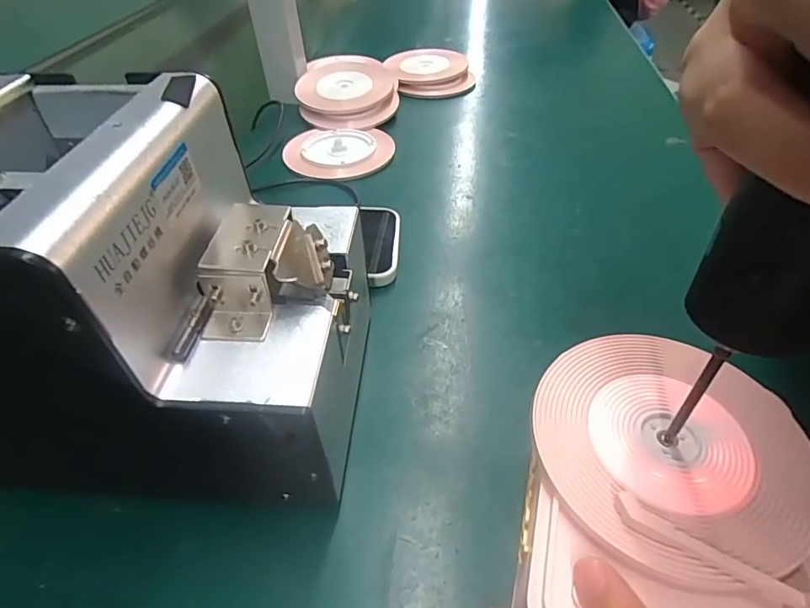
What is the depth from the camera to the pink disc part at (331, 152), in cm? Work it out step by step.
Edge pixels: (281, 154), (394, 154)
True size across the view ≈ 10.6 cm
Apparent size = 394 - 281 = 113 px
Focal length ≈ 490 px
Depth = focal length · true size / apparent size = 490 · 10.6 / 113 = 46.0 cm
